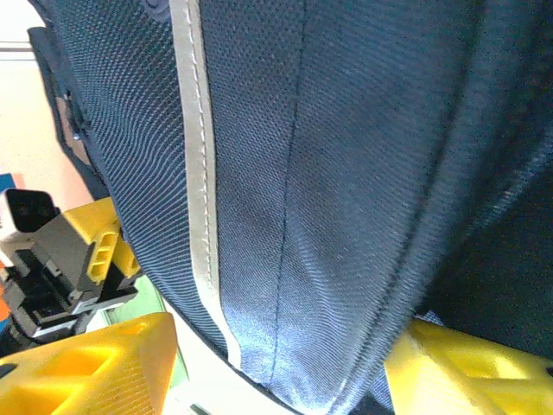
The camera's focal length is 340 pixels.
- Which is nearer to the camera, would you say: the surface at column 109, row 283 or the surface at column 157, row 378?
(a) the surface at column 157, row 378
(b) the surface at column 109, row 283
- (a) the surface at column 157, row 378
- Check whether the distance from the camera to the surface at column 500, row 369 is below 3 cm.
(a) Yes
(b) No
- (b) No
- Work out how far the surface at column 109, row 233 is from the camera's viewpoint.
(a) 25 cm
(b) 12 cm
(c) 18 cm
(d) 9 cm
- (a) 25 cm
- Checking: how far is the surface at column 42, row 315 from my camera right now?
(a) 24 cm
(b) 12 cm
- (a) 24 cm
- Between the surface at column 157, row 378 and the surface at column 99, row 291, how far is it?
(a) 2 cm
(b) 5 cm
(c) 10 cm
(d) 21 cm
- (d) 21 cm
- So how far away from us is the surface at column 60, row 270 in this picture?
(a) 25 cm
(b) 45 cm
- (a) 25 cm
